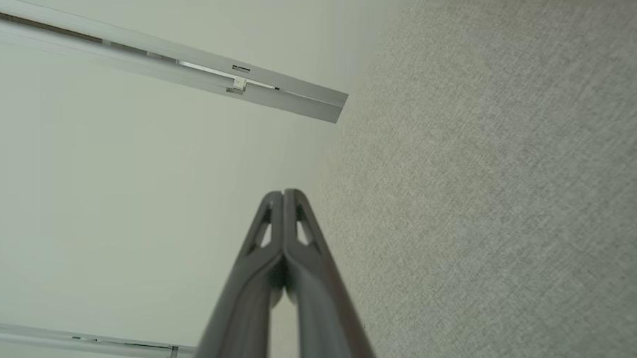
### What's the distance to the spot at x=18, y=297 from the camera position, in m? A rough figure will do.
0.98

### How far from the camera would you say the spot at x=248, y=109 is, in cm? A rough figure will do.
75

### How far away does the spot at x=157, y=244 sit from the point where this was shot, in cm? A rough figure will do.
94

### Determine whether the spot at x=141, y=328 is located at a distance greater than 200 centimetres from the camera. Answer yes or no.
no

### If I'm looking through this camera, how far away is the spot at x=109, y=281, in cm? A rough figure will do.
100

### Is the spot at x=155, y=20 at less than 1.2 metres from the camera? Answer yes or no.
yes

